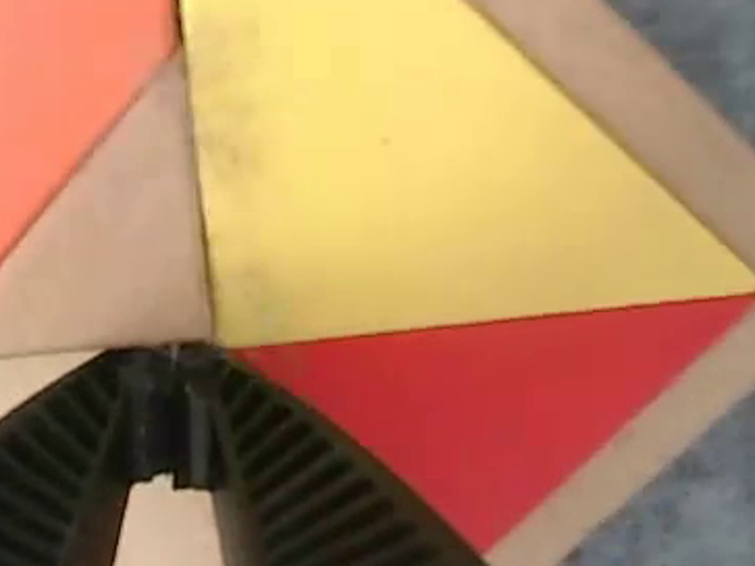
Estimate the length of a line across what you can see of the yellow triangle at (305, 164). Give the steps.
True size ≈ 4.3 cm
Opposite edges: (211, 264), (461, 0)
Apparent size = √((461 - 211)² + (264 - 0)²) = 364 px
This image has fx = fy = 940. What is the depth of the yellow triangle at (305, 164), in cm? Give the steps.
Distance = focal length × true size / apparent size = 940 × 4.3 / 364 = 11.1 cm
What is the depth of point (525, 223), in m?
0.115
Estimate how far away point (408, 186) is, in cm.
11.3
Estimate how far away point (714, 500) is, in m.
0.142
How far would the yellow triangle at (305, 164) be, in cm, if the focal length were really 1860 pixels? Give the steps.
Distance = focal length × true size / apparent size = 1860 × 4.3 / 364 = 22.0 cm
